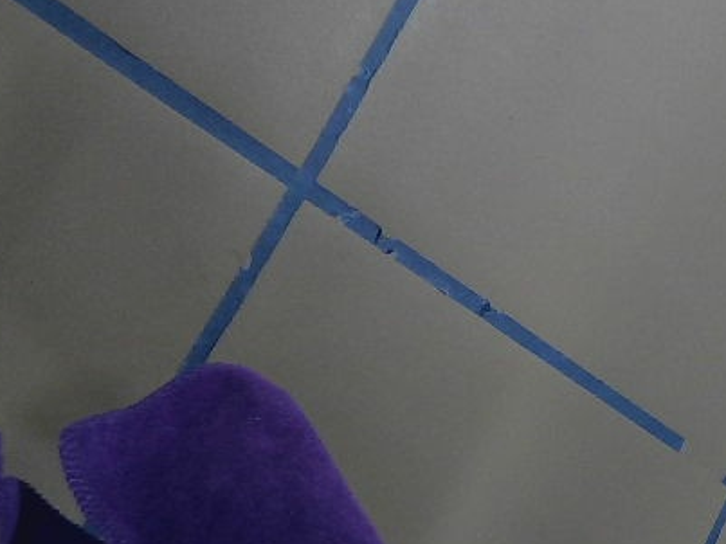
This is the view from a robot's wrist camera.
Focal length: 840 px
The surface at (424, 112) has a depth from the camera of 41.8 cm.
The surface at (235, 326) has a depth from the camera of 38.7 cm.
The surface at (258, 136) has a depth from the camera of 38.0 cm.
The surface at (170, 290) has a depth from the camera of 37.1 cm.
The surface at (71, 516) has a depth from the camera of 36.1 cm.
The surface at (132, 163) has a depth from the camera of 35.6 cm.
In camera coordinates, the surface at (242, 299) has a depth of 38.7 cm.
